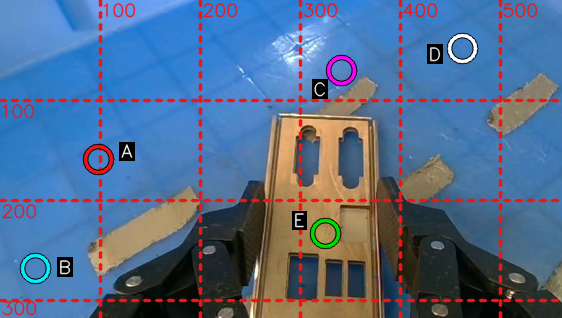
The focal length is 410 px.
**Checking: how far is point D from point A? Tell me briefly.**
Looks like 0.221 m.

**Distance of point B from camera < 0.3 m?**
yep

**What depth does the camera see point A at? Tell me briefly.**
Approximately 0.217 m.

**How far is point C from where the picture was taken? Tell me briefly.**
Roughly 0.246 m.

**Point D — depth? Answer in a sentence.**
It's roughly 0.254 m from the lens.

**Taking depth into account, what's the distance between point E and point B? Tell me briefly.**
Roughly 0.132 m in a straight line.

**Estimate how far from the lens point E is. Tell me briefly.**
0.185 m from the camera.

